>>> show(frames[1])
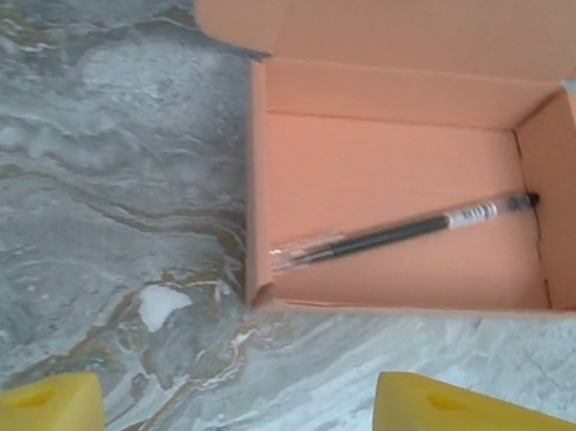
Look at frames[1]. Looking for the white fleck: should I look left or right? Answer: Left.
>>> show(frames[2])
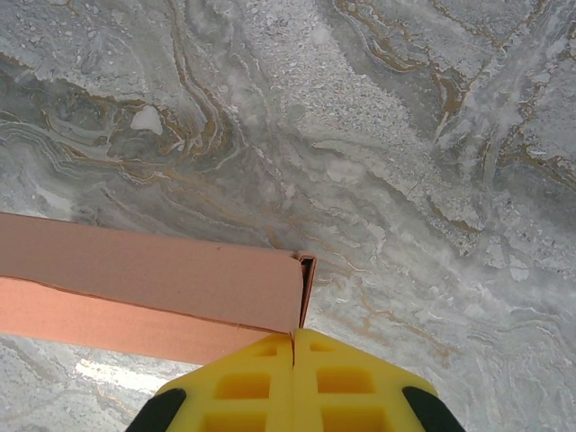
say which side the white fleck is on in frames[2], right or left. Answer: Left.
